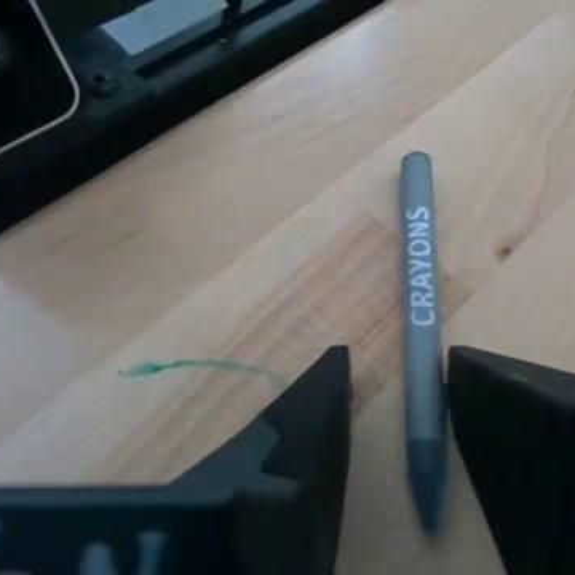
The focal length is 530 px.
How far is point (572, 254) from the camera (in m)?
0.130
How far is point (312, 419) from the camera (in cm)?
7.3
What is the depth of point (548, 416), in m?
0.071
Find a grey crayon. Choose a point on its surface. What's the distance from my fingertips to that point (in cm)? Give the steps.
Where the fingertips would meet: pixel (414, 373), depth: about 10.9 cm
Grey crayon: pixel (419, 273), depth: about 11.9 cm
Ahead = object depth - fingertip depth = 11.9 - 10.9 = 1.0 cm
Right of the fingertips: about 0.2 cm
Down from the fingertips: about -2.1 cm
Distance = sqrt(ahead^2 + right^2 + down^2) = sqrt(1.0^2 + 0.2^2 + (-2.1)^2) = 2.3 cm
